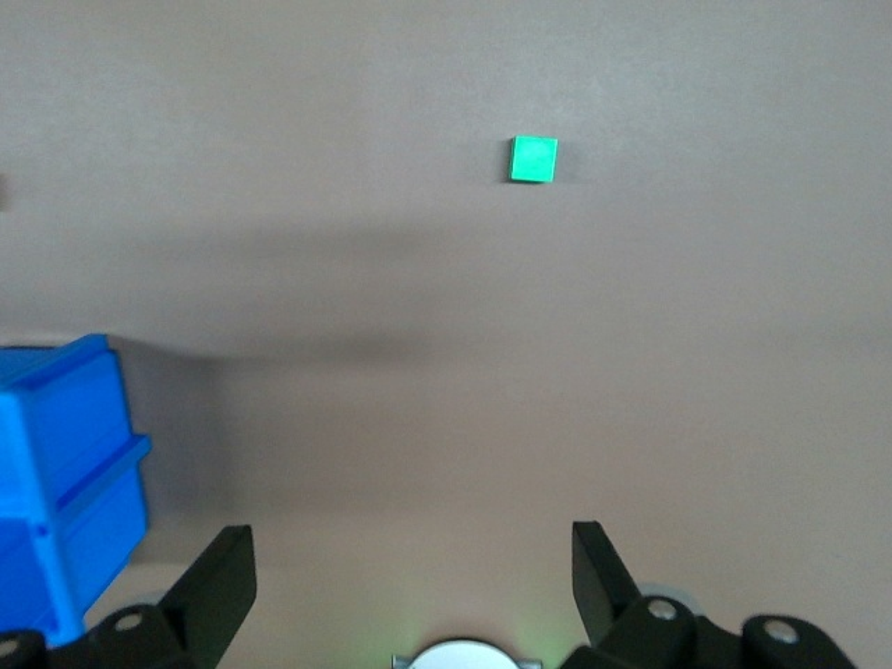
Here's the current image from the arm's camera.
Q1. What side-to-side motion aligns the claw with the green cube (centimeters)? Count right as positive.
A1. 8.6

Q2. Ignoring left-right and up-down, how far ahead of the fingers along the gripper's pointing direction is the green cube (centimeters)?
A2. 31.7

